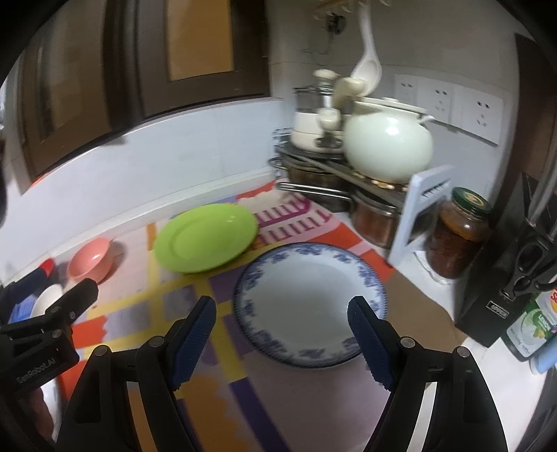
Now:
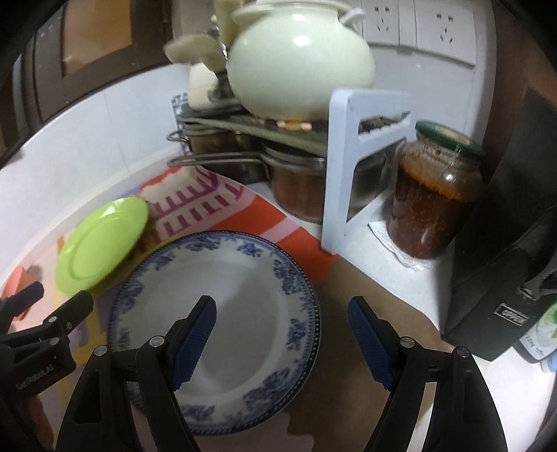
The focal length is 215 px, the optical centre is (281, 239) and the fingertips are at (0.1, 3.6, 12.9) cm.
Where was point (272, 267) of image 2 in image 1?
[357, 271]
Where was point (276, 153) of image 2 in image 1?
[364, 197]
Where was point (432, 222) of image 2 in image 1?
[454, 253]
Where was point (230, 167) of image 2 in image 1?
[323, 198]
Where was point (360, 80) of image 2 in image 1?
[425, 161]
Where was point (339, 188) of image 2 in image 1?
[405, 229]
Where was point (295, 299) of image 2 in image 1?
[371, 290]
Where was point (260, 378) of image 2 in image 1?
[339, 339]
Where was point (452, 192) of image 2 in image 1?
[468, 235]
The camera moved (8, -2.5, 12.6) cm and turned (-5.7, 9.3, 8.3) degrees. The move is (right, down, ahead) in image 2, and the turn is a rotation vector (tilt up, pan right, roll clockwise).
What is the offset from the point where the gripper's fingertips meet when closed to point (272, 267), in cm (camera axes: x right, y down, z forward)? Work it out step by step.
Match in image 1: (357, 271)
Lens distortion: too large to triangulate
Depth ≈ 21.6 cm
Right of the camera = (x − centre x) × depth / focal length = (272 − 281) × 21.6 / 215 = -0.9 cm
Down from the camera = (y − centre y) × depth / focal length = (267 − 239) × 21.6 / 215 = 2.8 cm
Offset = (right, down, depth) − fingertips = (-0.9, 2.8, 21.6) − (0.1, 3.6, 12.9) = (-1.0, -0.8, 8.7) cm
Is that point where the fingertips would close? no
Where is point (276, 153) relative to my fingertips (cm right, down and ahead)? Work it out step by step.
Match in image 1: (364, 197)
Lens distortion: too large to triangulate
Depth ≈ 22.2 cm
Right of the camera ≈ -0.6 cm
Down from the camera ≈ -9.4 cm
Offset = (right, down, depth) − fingertips = (-0.6, -9.4, 22.2) − (0.1, 3.6, 12.9) = (-0.7, -13.0, 9.3) cm
Is that point where the fingertips would close? no
